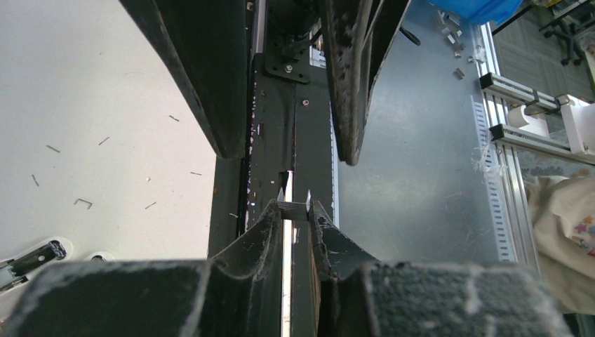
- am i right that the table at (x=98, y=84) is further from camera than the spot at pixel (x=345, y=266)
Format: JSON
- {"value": true}
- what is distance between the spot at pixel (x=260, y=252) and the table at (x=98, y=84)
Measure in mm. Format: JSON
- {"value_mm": 342}
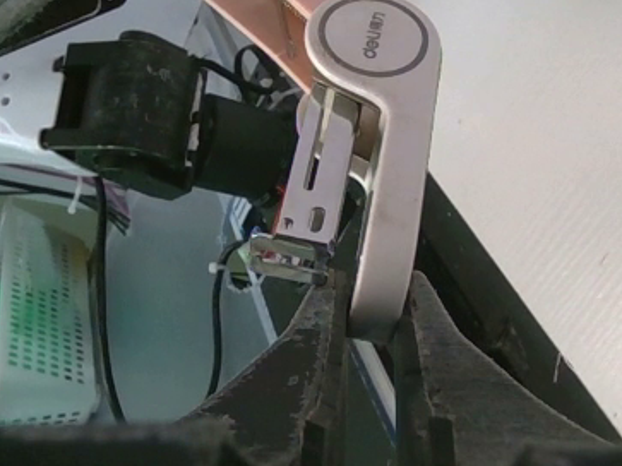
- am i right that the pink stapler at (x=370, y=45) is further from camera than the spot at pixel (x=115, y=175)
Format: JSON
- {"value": false}
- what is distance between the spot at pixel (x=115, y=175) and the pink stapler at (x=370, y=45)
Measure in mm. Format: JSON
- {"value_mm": 329}
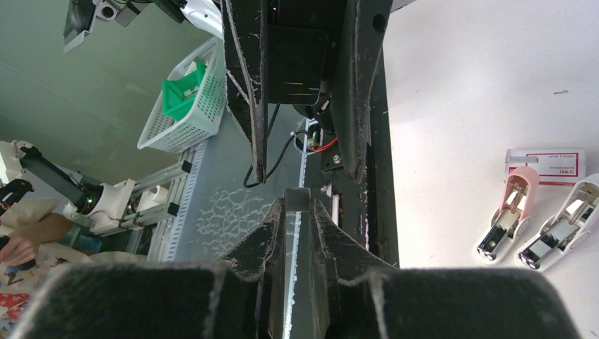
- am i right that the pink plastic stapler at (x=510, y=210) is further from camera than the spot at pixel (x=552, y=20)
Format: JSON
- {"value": false}
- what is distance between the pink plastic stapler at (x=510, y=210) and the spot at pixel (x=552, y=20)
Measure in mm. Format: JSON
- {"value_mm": 286}
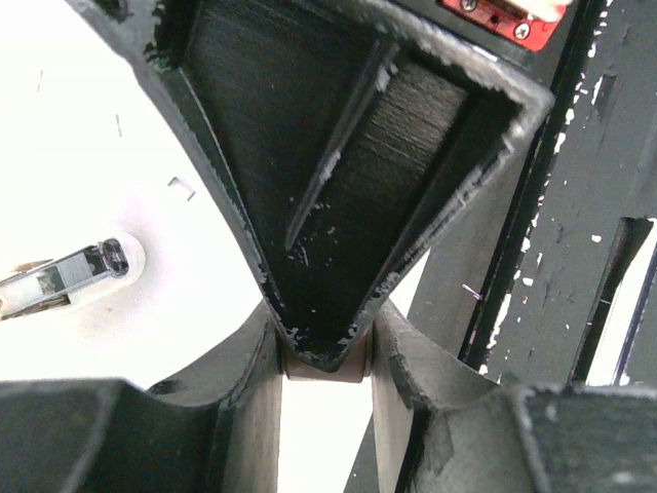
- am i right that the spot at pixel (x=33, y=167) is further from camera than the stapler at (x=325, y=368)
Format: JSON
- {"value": true}
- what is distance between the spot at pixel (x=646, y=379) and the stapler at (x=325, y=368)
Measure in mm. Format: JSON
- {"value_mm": 190}
